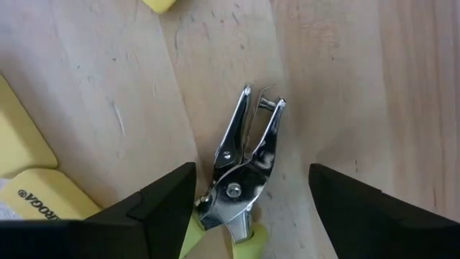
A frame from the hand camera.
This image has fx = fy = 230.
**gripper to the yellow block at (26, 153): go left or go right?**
left

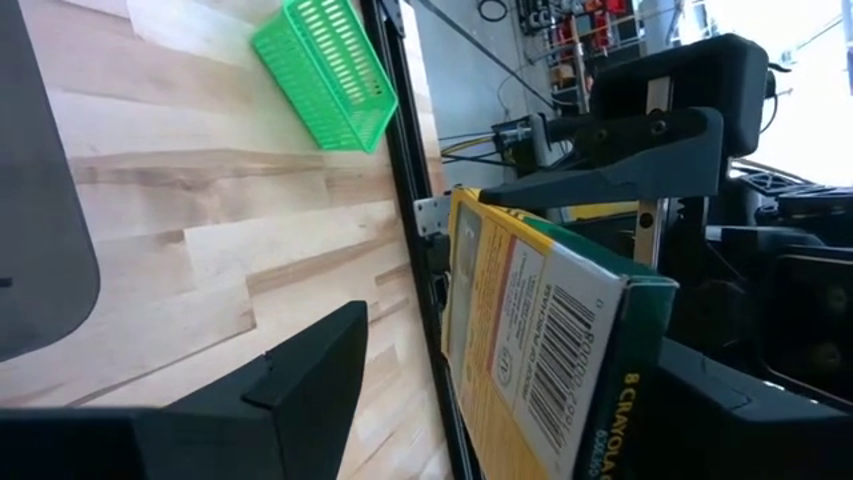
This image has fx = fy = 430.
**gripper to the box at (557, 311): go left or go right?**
right

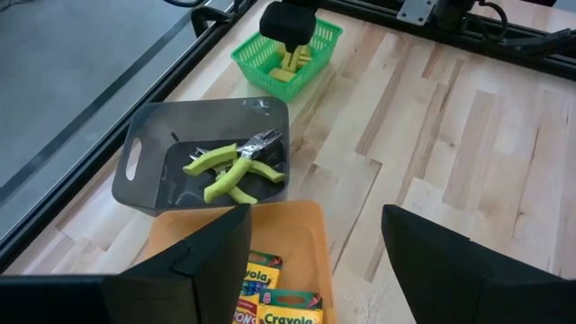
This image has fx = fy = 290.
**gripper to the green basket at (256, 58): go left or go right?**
left

